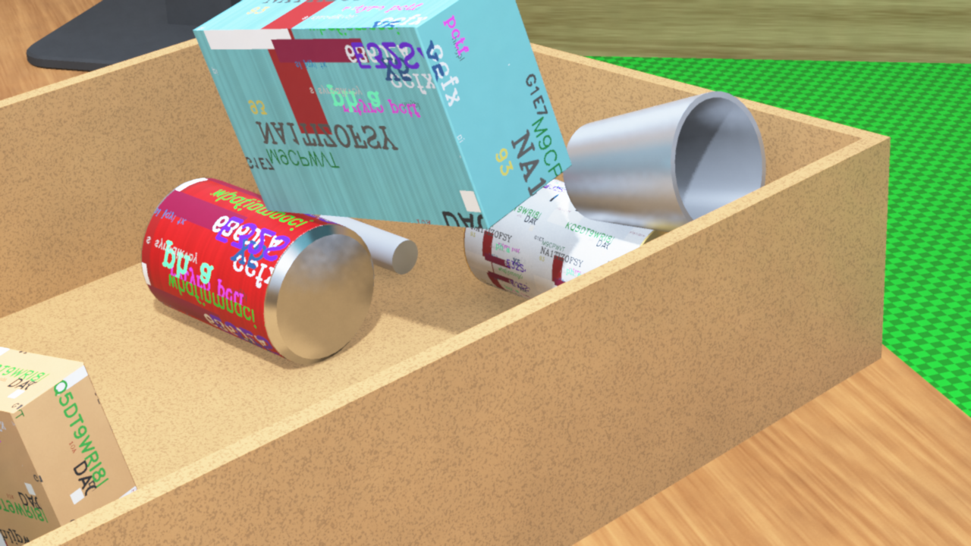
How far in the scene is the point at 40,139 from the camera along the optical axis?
112.5 cm

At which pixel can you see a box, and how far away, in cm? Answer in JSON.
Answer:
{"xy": [386, 107], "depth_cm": 95.4}

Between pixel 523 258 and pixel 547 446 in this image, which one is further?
pixel 523 258

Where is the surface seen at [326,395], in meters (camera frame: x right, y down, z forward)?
(-0.079, 0.061, 1.039)

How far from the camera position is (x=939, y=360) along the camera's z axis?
2384 mm

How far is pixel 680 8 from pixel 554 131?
2.429m

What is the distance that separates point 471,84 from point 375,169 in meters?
0.076

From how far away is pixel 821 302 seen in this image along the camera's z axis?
3.285ft

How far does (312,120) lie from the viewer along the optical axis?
999mm

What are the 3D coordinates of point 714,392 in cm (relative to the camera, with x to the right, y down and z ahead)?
(10.6, 5.5, 95.6)

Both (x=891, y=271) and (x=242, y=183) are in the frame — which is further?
(x=891, y=271)

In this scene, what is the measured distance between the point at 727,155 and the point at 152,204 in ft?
1.149

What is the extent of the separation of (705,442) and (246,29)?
0.293 m

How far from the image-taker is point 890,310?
250.8 cm

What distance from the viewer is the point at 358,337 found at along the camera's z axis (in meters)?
1.096

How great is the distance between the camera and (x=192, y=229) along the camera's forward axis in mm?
1076

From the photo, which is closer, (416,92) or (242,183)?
(416,92)

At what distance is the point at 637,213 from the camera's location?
1009 millimetres
